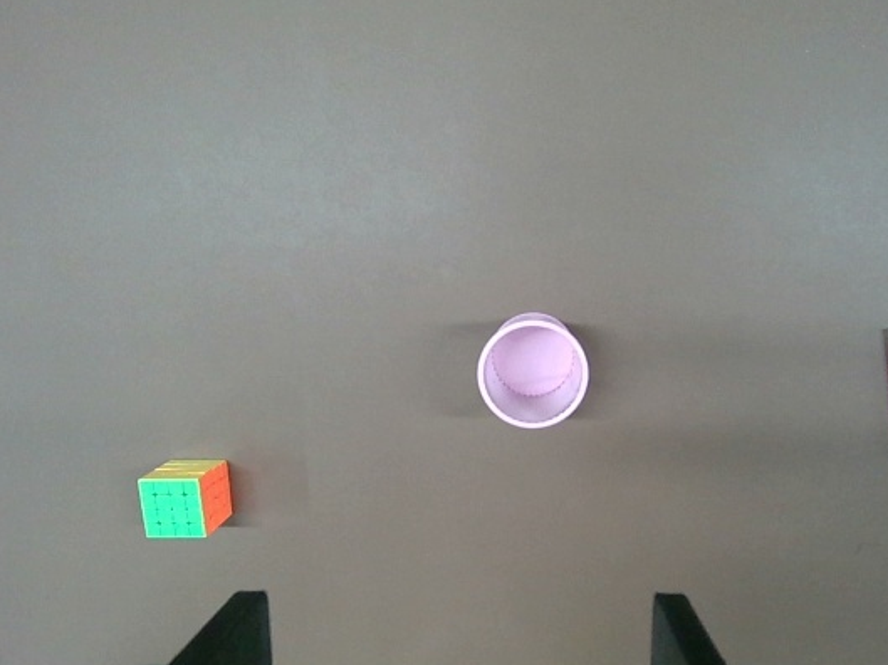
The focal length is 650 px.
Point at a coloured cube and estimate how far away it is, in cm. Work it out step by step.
Pixel: (185, 499)
Endpoints: (183, 460), (186, 535)
Apparent size = √((186 − 183)² + (535 − 460)²) = 75 px
Real size ≈ 7.7 cm
Distance = focal length × real size ÷ apparent size = 650 × 7.7 ÷ 75 = 66.7 cm
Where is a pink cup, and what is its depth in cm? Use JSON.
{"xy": [532, 365], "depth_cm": 62.3}
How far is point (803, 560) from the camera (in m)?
0.657
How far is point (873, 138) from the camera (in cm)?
57.3
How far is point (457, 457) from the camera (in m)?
0.651
